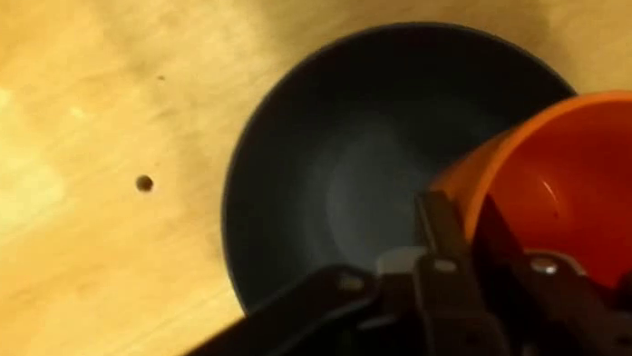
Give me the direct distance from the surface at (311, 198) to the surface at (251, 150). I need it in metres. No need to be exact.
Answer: Around 0.06 m.
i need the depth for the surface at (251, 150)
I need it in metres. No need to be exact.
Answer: Around 0.30 m.
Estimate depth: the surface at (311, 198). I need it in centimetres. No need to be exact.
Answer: Around 35 cm.
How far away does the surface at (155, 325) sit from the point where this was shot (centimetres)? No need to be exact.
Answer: Around 38 cm.
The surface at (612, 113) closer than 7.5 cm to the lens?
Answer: No.
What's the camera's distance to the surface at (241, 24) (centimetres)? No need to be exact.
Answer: Around 35 cm.
